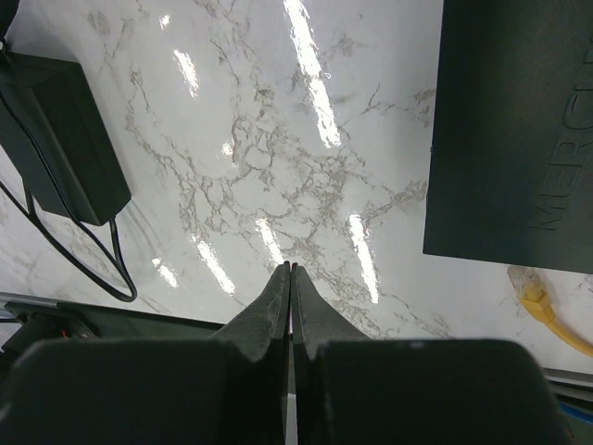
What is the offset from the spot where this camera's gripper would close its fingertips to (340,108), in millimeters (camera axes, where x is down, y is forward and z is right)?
(-78, 31, 25)

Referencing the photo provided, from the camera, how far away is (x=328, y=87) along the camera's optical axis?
6.87 inches

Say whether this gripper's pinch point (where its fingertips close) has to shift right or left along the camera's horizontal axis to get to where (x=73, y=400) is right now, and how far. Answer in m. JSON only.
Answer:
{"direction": "left", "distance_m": 0.017}

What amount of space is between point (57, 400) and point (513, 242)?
0.602ft

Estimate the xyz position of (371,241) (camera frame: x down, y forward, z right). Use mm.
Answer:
(11, 233, 49)

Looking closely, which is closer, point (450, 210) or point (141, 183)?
point (450, 210)

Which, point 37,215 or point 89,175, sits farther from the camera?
point 37,215

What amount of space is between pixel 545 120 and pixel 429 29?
57 millimetres

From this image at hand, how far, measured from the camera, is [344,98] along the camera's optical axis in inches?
6.91

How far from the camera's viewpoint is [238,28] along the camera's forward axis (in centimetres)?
17.0

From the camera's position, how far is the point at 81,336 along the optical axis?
1.780 feet

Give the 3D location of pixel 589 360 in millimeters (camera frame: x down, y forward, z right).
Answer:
(90, 238, 196)

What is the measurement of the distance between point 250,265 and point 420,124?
6.91 inches

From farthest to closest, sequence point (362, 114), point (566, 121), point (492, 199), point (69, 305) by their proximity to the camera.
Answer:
1. point (69, 305)
2. point (362, 114)
3. point (492, 199)
4. point (566, 121)

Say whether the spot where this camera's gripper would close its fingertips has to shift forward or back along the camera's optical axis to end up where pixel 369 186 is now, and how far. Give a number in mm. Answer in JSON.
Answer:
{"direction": "forward", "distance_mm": 56}

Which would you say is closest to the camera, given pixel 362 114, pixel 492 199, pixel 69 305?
pixel 492 199

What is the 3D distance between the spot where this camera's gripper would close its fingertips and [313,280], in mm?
134

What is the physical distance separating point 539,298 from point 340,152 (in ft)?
0.462

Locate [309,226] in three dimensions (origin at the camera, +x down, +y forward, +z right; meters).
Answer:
(0.002, 0.242, 0.010)

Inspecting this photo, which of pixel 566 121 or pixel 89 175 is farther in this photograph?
pixel 89 175

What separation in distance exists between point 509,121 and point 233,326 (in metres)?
0.123

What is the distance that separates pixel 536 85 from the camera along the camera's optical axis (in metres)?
0.123

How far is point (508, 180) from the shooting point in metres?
0.149

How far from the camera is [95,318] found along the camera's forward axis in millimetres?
498

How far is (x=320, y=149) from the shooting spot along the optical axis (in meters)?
0.200

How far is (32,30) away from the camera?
21.0 centimetres

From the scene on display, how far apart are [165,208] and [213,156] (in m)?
0.079
